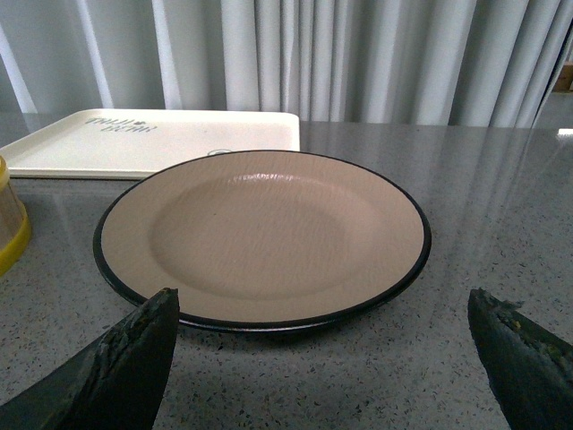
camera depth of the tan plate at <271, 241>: 26.9cm
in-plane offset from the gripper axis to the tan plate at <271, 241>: 2.0cm to the left and 7.9cm down
